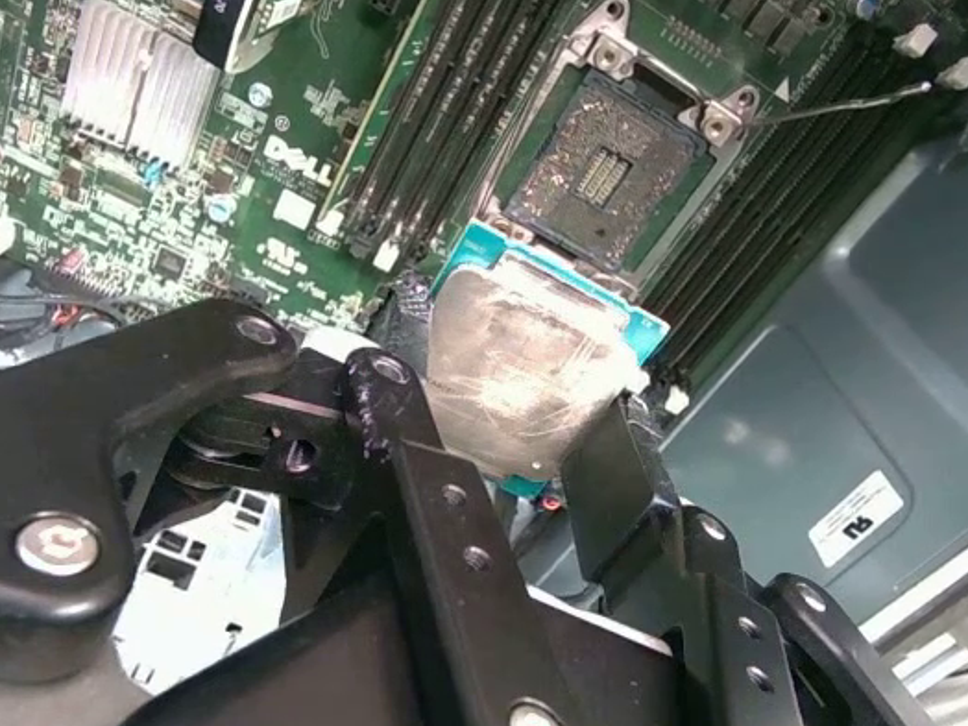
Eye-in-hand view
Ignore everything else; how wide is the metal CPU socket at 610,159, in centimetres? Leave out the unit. 4.7
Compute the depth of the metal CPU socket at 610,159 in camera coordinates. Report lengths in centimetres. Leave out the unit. 26.5
